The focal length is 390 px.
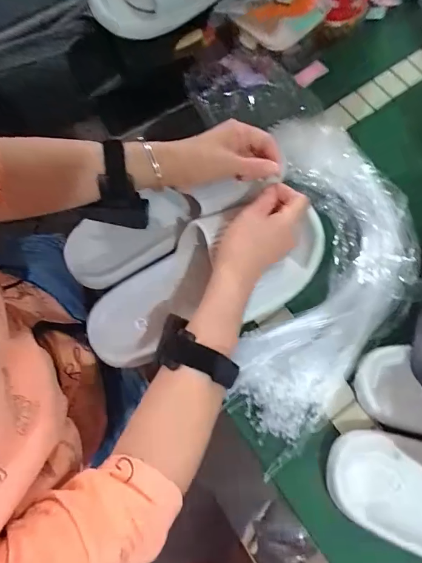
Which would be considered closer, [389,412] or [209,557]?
[389,412]

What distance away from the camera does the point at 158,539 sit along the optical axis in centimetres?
28.3

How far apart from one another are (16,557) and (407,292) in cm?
39.8

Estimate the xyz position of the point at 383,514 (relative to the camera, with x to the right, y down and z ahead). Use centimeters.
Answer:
(16.0, 21.6, 36.3)

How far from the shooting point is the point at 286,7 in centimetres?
46.8

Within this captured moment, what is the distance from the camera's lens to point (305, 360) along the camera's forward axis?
0.409 meters

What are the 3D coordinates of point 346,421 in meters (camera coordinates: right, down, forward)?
(0.142, 0.146, 0.410)

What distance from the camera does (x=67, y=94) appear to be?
0.508m

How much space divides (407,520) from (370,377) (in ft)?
0.426

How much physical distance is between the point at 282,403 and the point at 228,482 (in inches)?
4.26

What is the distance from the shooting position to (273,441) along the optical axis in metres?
0.404

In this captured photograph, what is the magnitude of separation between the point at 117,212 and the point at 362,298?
0.278 metres

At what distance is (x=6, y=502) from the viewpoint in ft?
0.805

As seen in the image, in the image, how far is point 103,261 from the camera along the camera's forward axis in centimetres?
45.2

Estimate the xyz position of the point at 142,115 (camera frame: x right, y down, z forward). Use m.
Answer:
(-0.094, -0.227, 0.537)

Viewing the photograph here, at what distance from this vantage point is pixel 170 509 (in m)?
0.285

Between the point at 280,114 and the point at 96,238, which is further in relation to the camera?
the point at 280,114

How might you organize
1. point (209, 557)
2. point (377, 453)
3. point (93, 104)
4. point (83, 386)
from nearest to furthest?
point (377, 453) → point (83, 386) → point (93, 104) → point (209, 557)

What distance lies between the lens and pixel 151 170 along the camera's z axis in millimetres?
398

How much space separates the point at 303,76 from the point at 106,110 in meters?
0.273

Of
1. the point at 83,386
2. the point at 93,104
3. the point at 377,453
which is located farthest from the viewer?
the point at 93,104

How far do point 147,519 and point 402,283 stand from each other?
321mm

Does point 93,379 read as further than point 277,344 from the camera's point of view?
Yes
